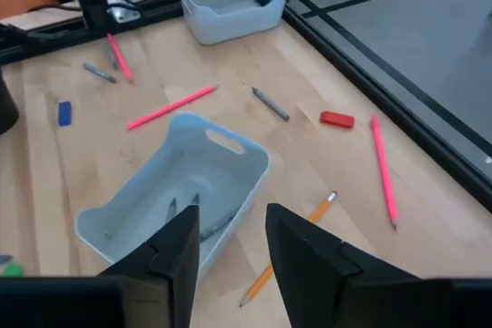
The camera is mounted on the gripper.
If the red eraser were removed, would the number of items to the left of the gripper, from the camera's view, go down? Answer: No.
Viewed from the camera, which direction does the red eraser move if it trades places with the grey crayon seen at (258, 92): left or right? Answer: Left.
